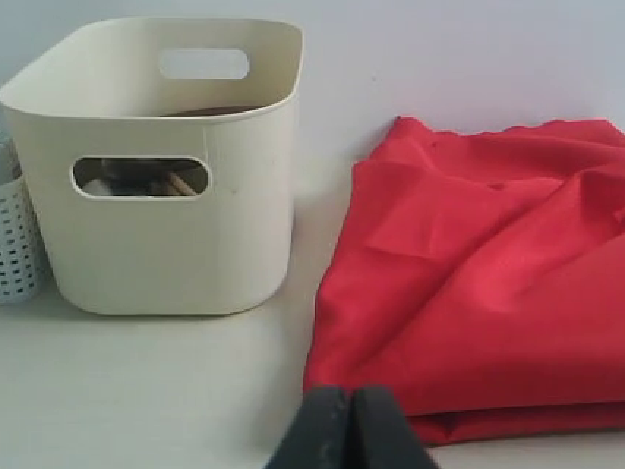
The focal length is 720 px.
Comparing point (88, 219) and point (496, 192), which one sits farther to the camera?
point (496, 192)

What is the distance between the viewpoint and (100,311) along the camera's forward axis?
483 millimetres

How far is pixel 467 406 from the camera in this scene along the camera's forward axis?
0.371 meters

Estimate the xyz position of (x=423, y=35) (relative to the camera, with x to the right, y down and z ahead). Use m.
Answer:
(0.102, -0.182, 0.662)

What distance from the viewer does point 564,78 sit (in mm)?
685

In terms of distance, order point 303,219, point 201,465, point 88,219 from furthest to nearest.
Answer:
point 303,219 → point 88,219 → point 201,465

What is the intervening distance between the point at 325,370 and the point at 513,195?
0.212 meters

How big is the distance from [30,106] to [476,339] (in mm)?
314

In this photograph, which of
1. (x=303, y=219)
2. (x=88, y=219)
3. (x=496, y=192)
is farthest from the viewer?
(x=303, y=219)

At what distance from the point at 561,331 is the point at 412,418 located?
0.297 ft

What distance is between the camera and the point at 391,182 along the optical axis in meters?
0.523

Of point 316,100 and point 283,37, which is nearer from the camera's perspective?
point 283,37

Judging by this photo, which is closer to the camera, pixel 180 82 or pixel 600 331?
pixel 600 331

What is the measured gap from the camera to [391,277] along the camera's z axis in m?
0.459

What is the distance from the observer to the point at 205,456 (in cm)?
37.4

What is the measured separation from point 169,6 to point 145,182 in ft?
0.712

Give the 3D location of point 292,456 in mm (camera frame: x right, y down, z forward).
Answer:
(-3, 28, 92)

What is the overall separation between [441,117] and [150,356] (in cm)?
39.0

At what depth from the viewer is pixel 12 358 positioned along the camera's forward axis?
0.449 meters

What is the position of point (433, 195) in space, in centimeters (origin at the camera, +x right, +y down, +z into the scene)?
(8.6, -2.8, 50.8)

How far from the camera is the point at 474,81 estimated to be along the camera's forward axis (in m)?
0.685

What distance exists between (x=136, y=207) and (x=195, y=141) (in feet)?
0.189

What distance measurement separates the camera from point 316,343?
0.422 meters
